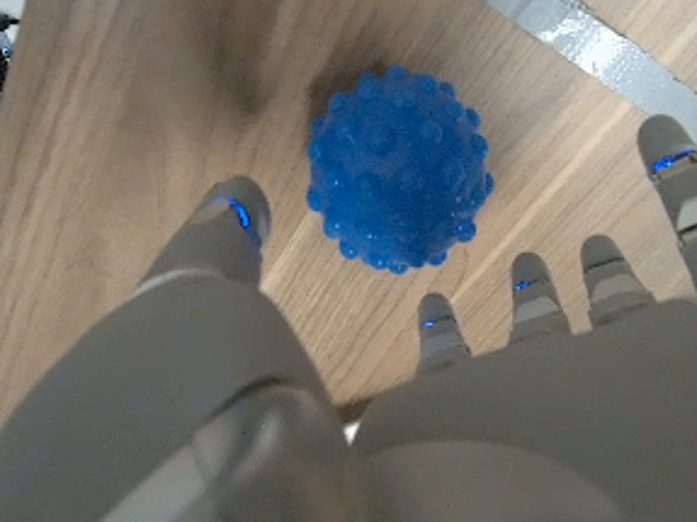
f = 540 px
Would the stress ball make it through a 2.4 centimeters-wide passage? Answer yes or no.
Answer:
no
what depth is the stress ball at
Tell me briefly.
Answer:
Estimated at 15.7 centimeters.
